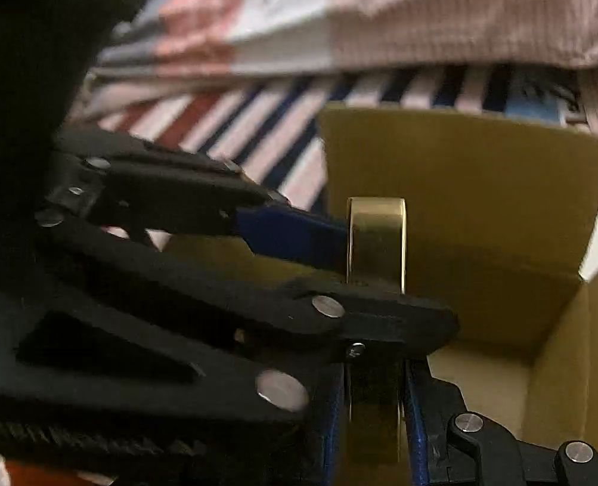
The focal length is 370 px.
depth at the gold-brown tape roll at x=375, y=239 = 0.11 m
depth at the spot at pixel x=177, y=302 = 0.06 m
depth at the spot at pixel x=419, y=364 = 0.10 m
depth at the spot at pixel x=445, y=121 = 0.14 m
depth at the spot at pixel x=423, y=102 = 0.42 m
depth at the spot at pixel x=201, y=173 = 0.12 m
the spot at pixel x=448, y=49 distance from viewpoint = 0.36 m
